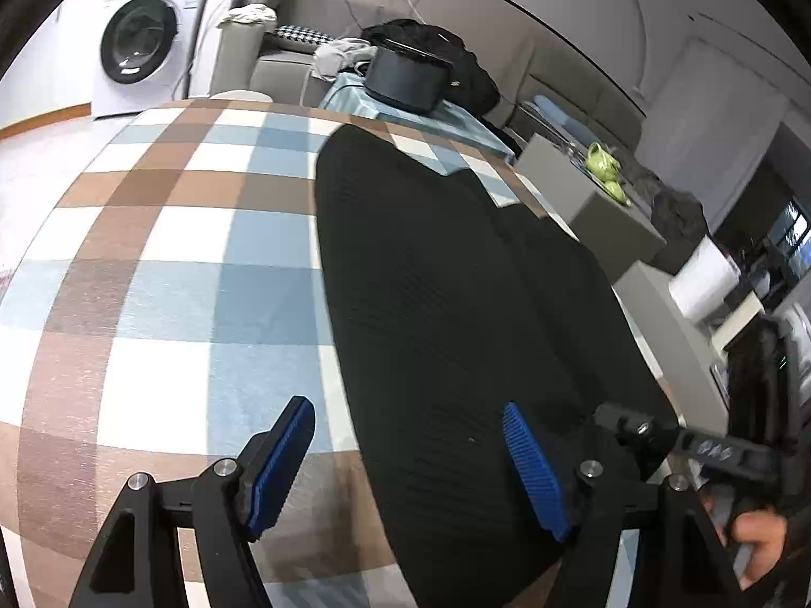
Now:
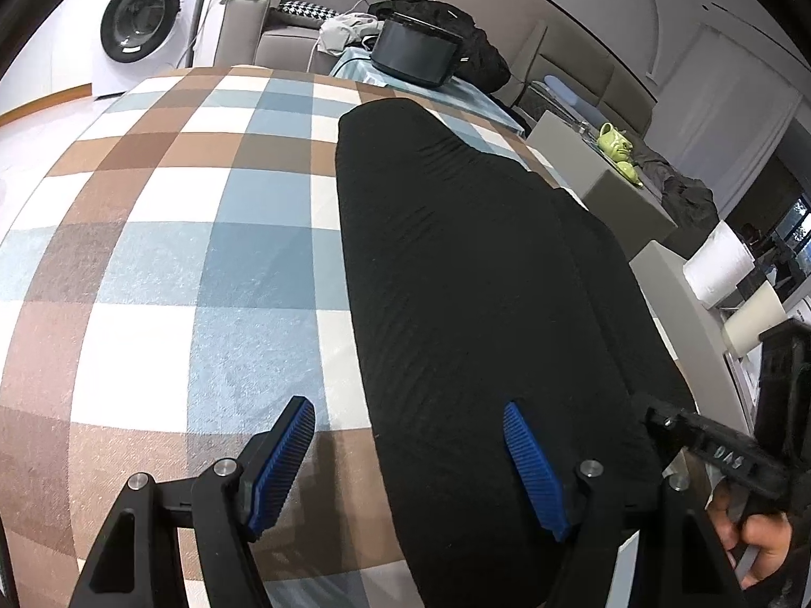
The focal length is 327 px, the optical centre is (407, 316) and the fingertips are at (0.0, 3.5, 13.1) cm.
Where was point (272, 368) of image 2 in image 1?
[281, 398]
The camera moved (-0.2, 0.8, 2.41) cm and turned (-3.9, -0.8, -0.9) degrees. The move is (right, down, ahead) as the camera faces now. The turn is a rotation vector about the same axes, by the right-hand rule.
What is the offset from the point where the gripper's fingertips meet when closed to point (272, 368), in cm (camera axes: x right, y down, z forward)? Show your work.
In image 1: (281, 398)
Lens distortion: too large to triangulate
Depth ≈ 15.4 cm
Right of the camera ≈ -6.8 cm
Down from the camera ≈ 2.6 cm
Offset = (right, down, depth) − fingertips = (-6.8, 2.6, 15.4) − (0.0, 3.5, 13.1) = (-6.8, -0.9, 2.3) cm
Would the fingertips close on that exact spot? no
